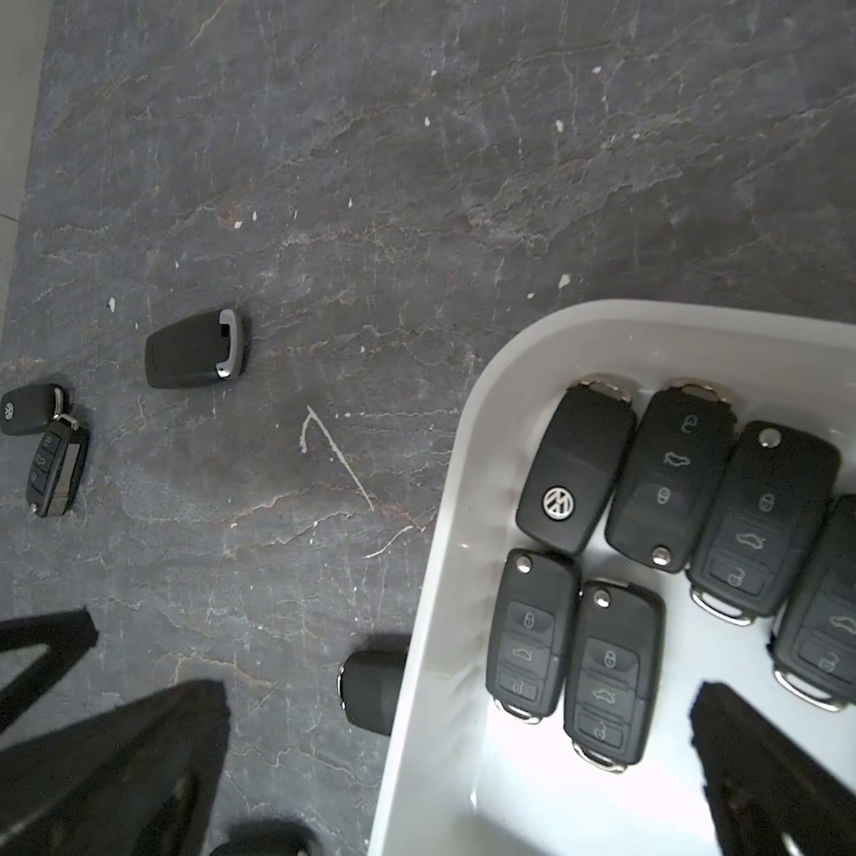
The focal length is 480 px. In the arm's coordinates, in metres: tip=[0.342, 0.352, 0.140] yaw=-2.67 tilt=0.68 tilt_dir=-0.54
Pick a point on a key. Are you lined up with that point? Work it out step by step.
Key: at (372, 689)
Spot straight below the gripper: (573, 590)
Error right in the picture ≈ -0.099 m
Error up in the picture ≈ -0.053 m
Picture right, in the arm's axes = (cos(yaw), sin(yaw)) = (cos(-2.67), sin(-2.67)) = (-0.891, -0.454)
Picture up, in the arm's axes = (-sin(yaw), cos(yaw)) = (0.454, -0.891)
Move = error right · picture right + error up · picture up = -0.099 · (-0.891, -0.454) + (-0.053) · (0.454, -0.891) = (0.064, 0.092) m
Goal = tip + move = (0.342, 0.352) + (0.064, 0.092) = (0.406, 0.444) m
Length of the move = √(0.064² + 0.092²) = 0.112 m
Lined up (within 0.02 m)? 0.112 ≥ 0.02, so no
